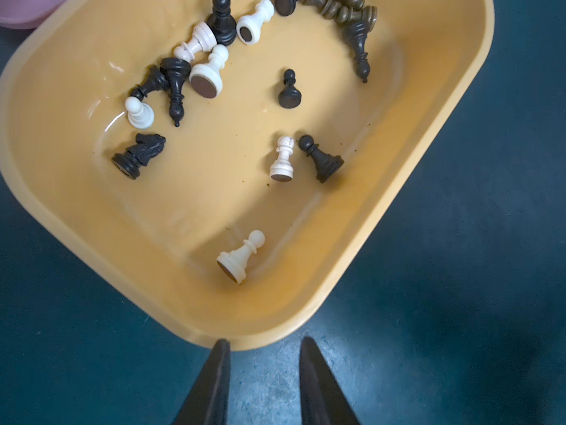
the cream-white pawn @ (139, 110) relative offset (hand frame): 73 mm left / 63 mm up / 105 mm forward
the shallow yellow-orange plastic storage box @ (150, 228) relative offset (hand frame): 71 mm left / 0 mm up / 83 mm forward
TCP to the white pawn @ (233, 260) along tool axis: 69 mm
left or right from the jaws to the white pawn @ (233, 260): left
